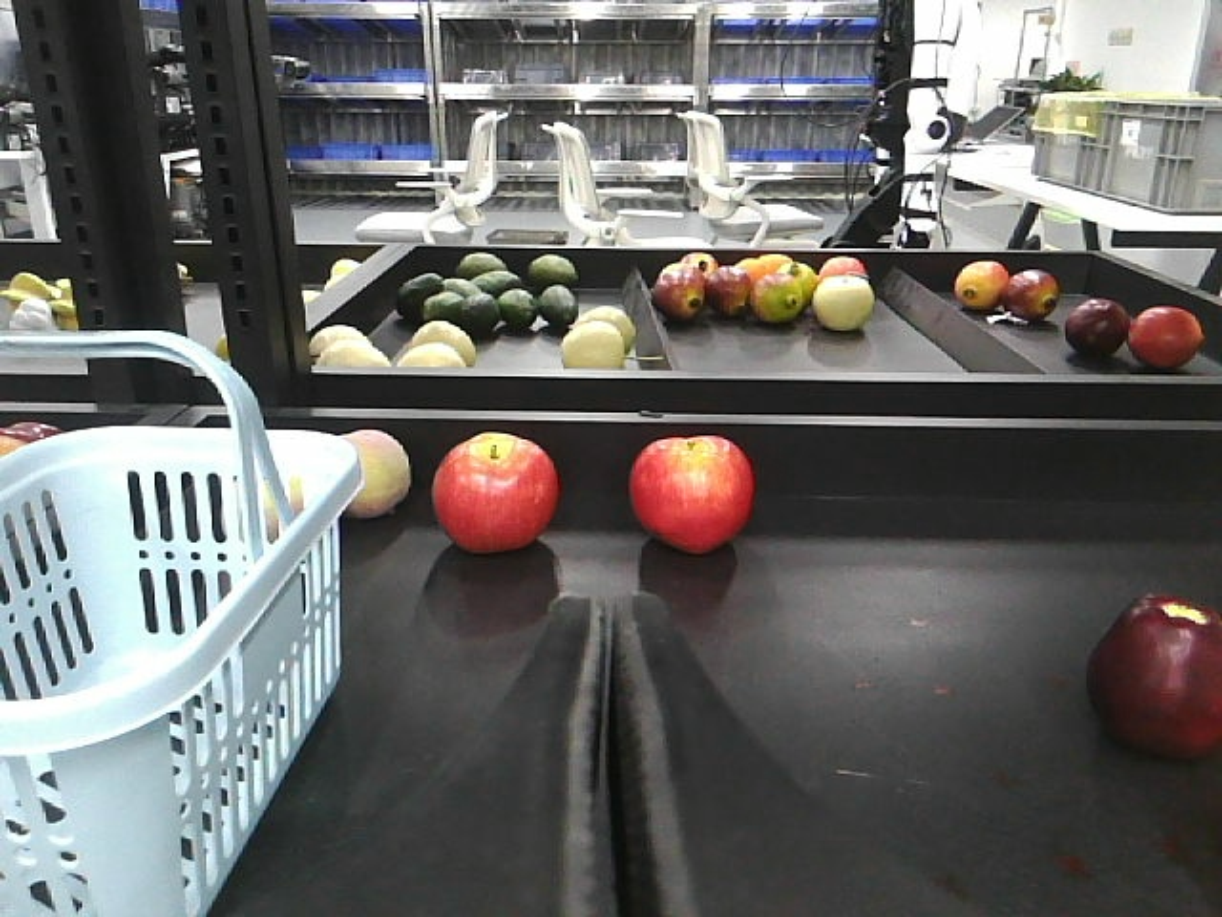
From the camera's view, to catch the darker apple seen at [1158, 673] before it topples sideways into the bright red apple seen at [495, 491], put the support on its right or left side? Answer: left
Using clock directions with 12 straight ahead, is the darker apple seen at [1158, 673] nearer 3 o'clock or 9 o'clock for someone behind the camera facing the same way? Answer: 3 o'clock
